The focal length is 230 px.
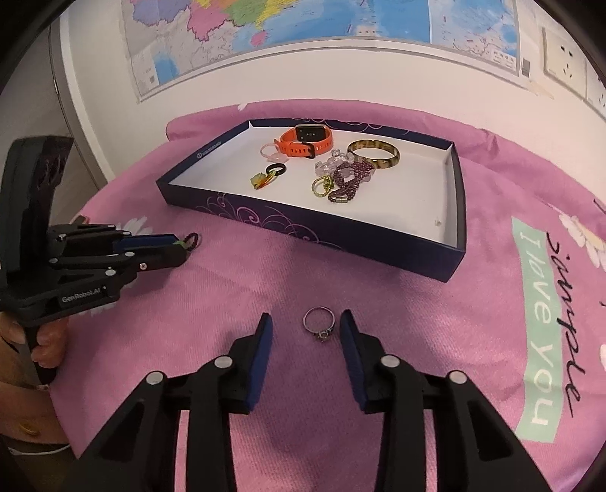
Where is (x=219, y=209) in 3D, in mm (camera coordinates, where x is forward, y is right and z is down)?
(193, -75, -47)

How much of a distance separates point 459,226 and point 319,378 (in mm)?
134

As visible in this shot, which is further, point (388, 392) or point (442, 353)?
point (442, 353)

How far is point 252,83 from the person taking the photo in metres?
0.336

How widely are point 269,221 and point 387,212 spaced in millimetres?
96

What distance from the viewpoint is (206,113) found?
0.408m

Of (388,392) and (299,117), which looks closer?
(388,392)

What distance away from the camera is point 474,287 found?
12.7 cm

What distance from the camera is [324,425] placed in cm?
9.3

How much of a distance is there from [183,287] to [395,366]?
0.150m

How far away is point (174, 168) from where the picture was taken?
23.2 cm

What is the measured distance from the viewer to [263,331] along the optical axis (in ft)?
0.324

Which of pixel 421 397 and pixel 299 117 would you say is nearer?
pixel 421 397

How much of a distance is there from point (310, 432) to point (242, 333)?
6.9cm

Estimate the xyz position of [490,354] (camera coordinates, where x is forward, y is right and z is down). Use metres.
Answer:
(0.097, 0.111, 0.055)

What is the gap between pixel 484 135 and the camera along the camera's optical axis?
0.216 metres

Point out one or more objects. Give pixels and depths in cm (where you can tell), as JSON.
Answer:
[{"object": "tray", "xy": [341, 243], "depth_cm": 15.4}, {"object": "silver stone-set ring", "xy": [320, 324]}]

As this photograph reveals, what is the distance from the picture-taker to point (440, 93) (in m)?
0.221
